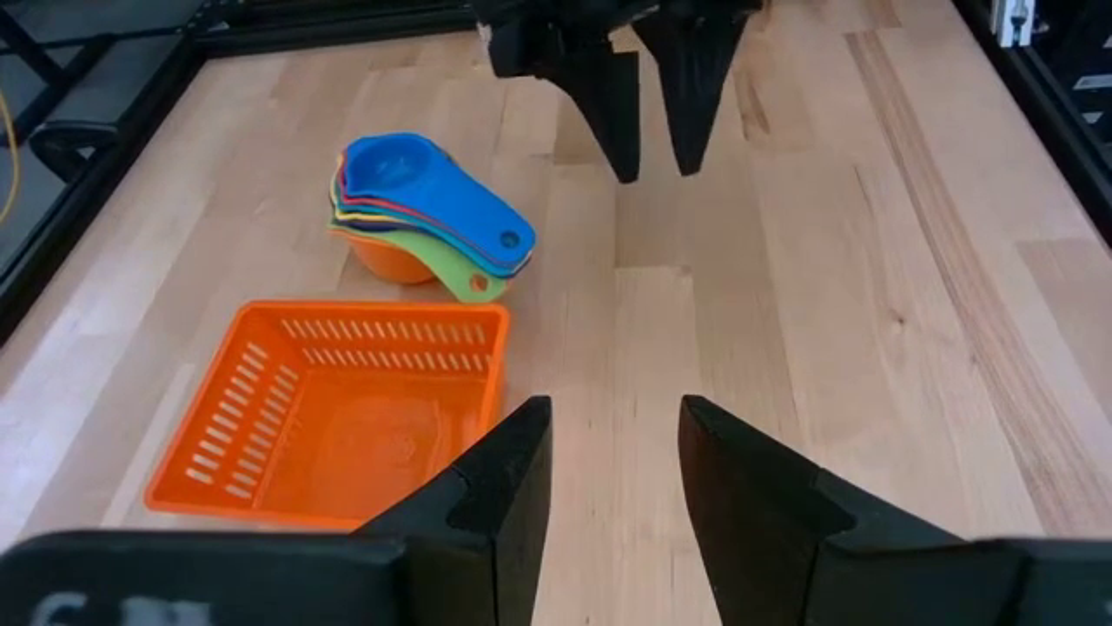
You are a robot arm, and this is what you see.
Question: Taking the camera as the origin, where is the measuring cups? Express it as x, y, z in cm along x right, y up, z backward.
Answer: (-7.5, 5.7, -31.3)

